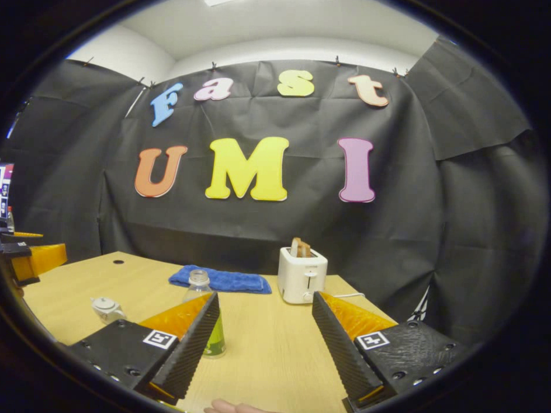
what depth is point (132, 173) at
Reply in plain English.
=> Close to 87.4 centimetres.
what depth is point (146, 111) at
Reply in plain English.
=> Close to 93.7 centimetres.
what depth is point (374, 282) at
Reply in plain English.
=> Close to 66.0 centimetres.
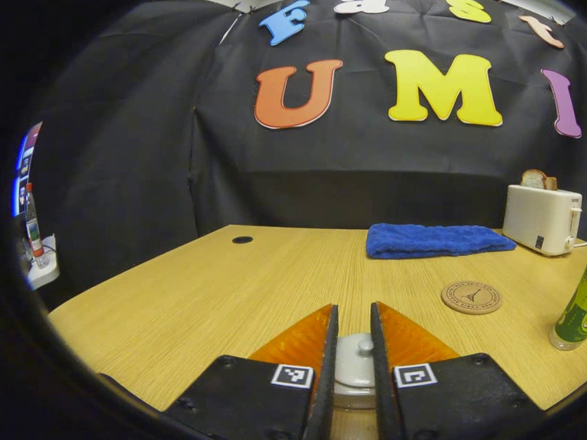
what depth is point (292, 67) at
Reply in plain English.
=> Close to 62.1 centimetres.
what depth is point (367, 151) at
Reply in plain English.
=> Close to 54.9 centimetres.
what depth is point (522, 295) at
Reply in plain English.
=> Close to 16.7 centimetres.
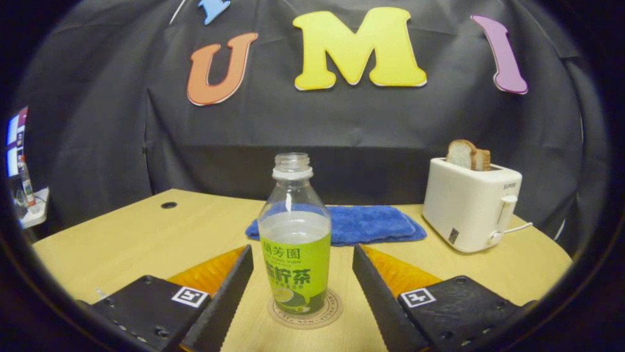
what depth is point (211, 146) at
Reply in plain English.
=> Close to 64.6 centimetres.
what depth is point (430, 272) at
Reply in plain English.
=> Close to 24.8 centimetres.
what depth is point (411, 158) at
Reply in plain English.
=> Close to 46.6 centimetres.
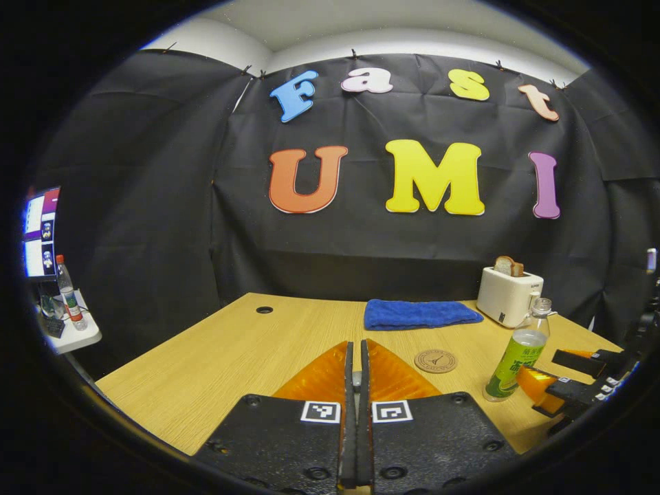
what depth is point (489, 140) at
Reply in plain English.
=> Close to 55.3 centimetres.
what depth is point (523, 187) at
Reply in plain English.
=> Close to 51.8 centimetres.
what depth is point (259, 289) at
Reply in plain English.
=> Close to 83.5 centimetres.
